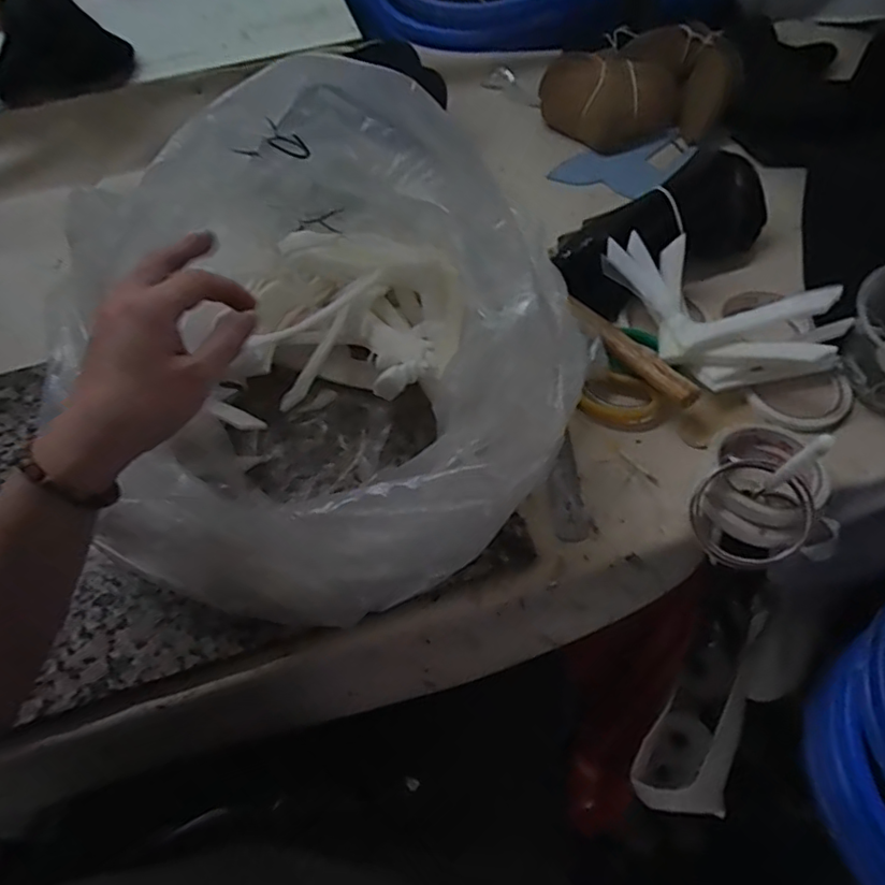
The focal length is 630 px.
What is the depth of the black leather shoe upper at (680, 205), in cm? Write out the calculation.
Opposite edges: (570, 295), (760, 178)
Actual size ≈ 23.1 cm
Size in the image = √((760 − 570)² + (295 − 178)²) = 223 px
Depth = focal length × actual size / size in the image = 630 × 23.1 / 223 = 65.3 cm
